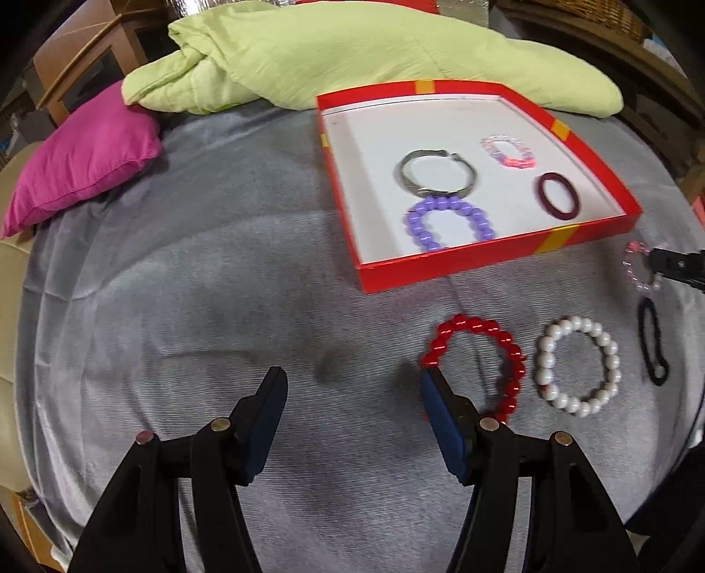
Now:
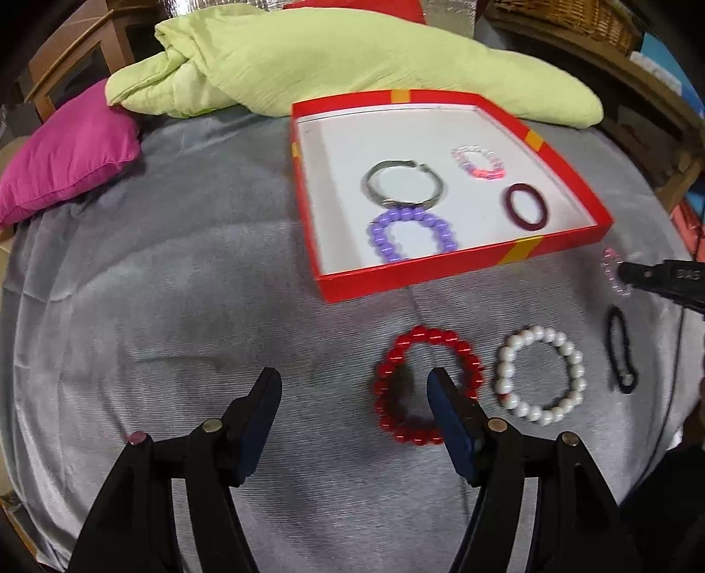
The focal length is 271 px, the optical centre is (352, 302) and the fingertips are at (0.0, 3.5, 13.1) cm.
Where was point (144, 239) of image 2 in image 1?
[168, 235]
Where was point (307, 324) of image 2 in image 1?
[346, 315]
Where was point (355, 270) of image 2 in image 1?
[395, 259]
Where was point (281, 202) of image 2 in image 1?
[311, 193]
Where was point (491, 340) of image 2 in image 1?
[531, 330]
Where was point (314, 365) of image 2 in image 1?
[354, 357]
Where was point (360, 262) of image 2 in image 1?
[398, 251]
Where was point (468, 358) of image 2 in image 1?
[510, 348]
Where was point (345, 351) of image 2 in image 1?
[387, 342]
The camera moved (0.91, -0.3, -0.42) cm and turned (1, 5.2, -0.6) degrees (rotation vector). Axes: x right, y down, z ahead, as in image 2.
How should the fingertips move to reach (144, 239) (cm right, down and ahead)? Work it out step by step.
Match in image 1: (168, 235)
Lens distortion: too large to triangulate
Depth ~ 21.3 cm
Right of the camera ~ -21.5 cm
Down from the camera ~ -6.6 cm
From the fingertips = (right, down, depth) - fingertips = (-21.5, -6.6, 21.3) - (0.0, 3.5, 13.1) = (-21.5, -10.1, 8.2) cm
Between the fingers? no
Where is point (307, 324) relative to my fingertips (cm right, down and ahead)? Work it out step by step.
Match in image 1: (346, 315)
Lens distortion: small
Corrected for the turn = (346, 315) rotated by (-1, -5.2, 0.6) degrees = (321, 320)
Disparity in x = 321 - 307 = 14 px
Pixels from centre = 321 - 352 = -31 px
Depth = (focal length * move right - pixels from centre * move ahead) / disparity = (271 * 0.91 - (-31) * (-0.42)) / 14 = (246.61 - 13.02) / 14 = 233.59 / 14 = 16.7 cm
Right of the camera = (x - centre x) * depth / focal length = (307 - 352) * 16.7 / 271 = -2.8 cm
Down from the camera = (y - centre y) * depth / focal length = (324 - 302) * 16.7 / 271 = 1.4 cm
From the fingertips = (right, down, depth) - fingertips = (-2.8, 1.4, 16.7) - (0.0, 3.5, 13.1) = (-2.8, -2.1, 3.6) cm
Between the fingers? no
